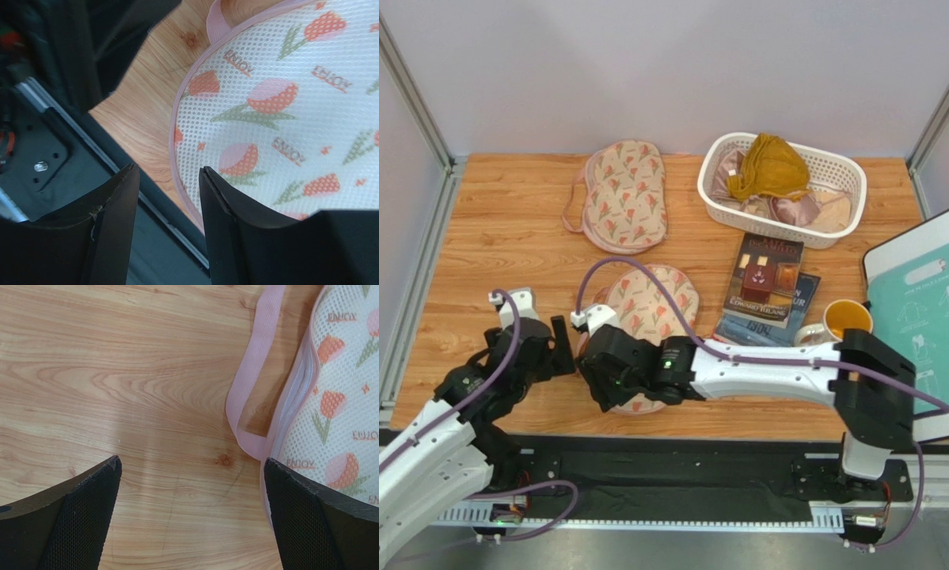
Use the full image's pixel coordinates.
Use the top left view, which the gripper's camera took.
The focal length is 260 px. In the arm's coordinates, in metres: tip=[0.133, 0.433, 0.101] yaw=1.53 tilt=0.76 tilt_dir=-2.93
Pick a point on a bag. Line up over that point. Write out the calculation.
Bag: at (305, 107)
Where the gripper would land: (179, 157)
Gap right in the picture ≈ 0.079 m
Gap up in the picture ≈ 0.036 m
Picture right, in the arm's axes = (cos(yaw), sin(yaw)) = (cos(1.53), sin(1.53)) = (0.041, 0.999)
Picture up, in the arm's axes = (-sin(yaw), cos(yaw)) = (-0.999, 0.041)
Move = gap right * picture right + gap up * picture up = 0.079 * (0.041, 0.999) + 0.036 * (-0.999, 0.041) = (-0.033, 0.080) m
New position = tip + move = (0.133, 0.433) + (-0.033, 0.080) = (0.100, 0.513) m
Length of the move = sqrt((-0.033)^2 + 0.080^2) = 0.087 m
Already lined up (within 0.02 m)? 0.087 >= 0.02, so no
